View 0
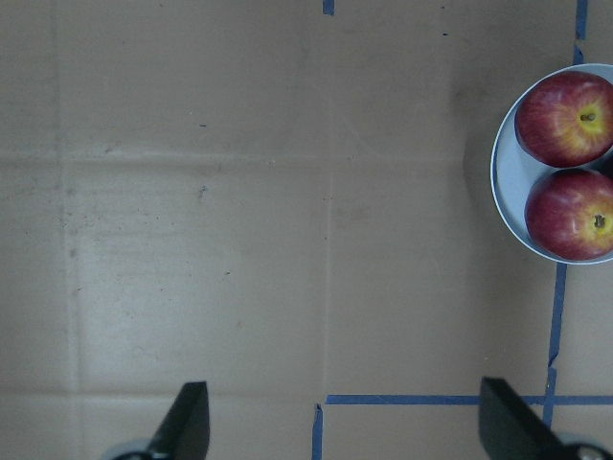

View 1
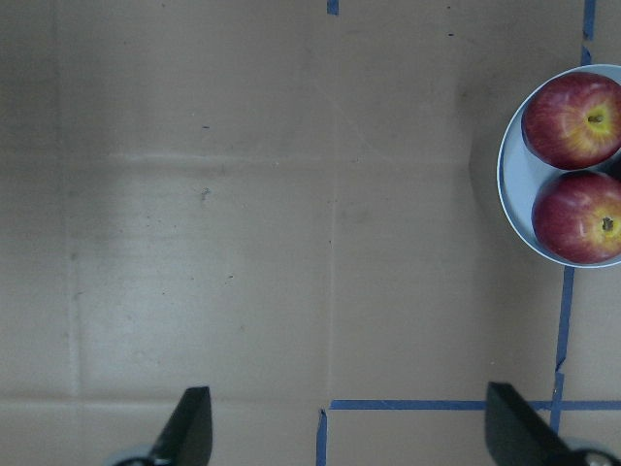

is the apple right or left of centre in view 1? right
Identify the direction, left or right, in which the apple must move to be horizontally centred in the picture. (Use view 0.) left
